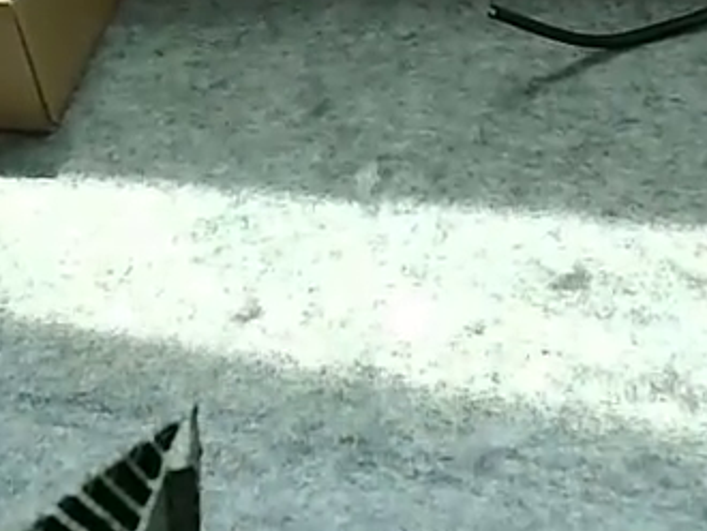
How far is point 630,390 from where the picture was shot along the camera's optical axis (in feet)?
0.78

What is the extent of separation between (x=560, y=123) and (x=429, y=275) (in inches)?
3.00

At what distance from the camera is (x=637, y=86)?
12.62 inches

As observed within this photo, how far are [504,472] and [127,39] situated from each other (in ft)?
0.72

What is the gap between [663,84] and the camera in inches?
12.59

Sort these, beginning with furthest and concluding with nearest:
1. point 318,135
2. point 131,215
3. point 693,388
point 318,135, point 131,215, point 693,388

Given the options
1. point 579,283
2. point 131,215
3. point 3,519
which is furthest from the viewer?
point 131,215

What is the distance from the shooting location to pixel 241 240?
280 millimetres

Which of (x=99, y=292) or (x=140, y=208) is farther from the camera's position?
(x=140, y=208)

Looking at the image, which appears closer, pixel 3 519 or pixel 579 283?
pixel 3 519

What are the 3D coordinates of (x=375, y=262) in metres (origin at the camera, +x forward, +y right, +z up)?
(0.271, 0.006, 0.001)

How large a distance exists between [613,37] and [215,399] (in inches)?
7.30

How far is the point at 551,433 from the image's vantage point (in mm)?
231

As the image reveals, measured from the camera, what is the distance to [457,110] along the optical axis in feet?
1.04

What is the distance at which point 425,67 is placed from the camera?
0.33 meters

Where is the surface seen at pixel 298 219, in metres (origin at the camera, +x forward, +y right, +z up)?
(0.285, -0.016, 0.014)

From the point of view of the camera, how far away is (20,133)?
1.047ft

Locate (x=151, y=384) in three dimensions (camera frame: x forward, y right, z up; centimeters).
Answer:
(24.4, -5.2, -3.1)

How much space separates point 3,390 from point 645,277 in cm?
17.1

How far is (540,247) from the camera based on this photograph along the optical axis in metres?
0.27

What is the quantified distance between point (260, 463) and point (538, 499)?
6.3 centimetres

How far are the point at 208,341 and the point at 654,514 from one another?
0.11 metres

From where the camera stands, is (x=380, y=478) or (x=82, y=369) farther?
(x=82, y=369)
